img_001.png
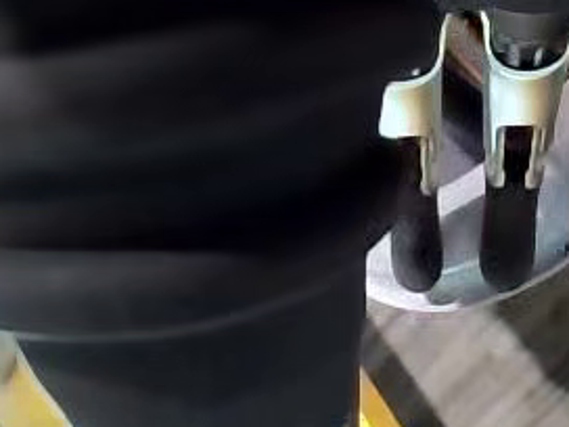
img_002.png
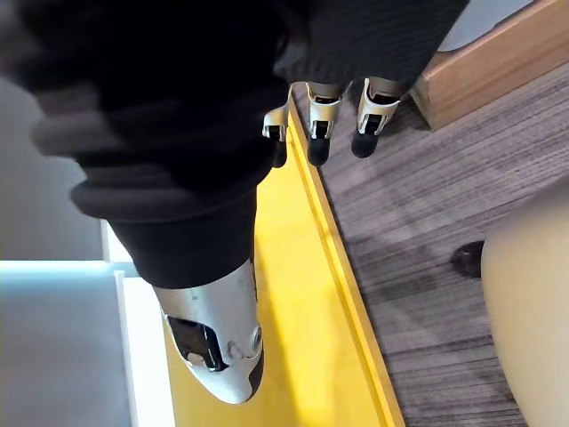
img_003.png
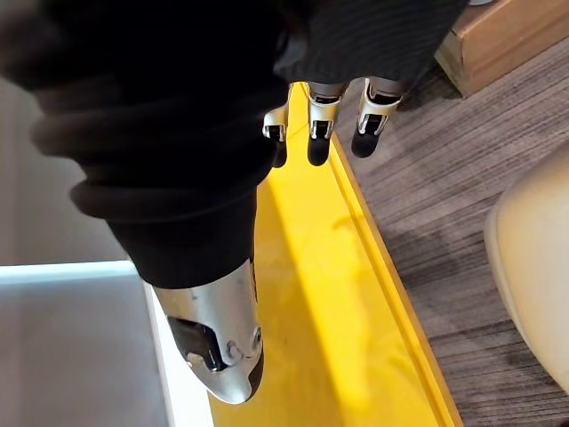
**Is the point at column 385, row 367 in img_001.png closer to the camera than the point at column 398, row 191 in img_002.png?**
no

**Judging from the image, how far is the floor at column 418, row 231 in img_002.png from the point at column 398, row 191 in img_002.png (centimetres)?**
9.4 cm

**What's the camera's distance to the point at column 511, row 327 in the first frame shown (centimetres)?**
62.2 cm

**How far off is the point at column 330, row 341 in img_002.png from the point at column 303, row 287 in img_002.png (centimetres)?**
9.0 cm

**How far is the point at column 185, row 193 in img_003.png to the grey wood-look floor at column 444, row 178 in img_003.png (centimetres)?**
59.0 cm

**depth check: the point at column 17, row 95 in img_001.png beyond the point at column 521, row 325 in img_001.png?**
no

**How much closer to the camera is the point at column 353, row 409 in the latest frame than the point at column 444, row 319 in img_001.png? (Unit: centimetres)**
29.2 cm

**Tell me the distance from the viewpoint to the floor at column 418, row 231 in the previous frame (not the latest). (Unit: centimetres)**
54.5 cm

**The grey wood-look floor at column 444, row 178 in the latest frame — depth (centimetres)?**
52.4 cm

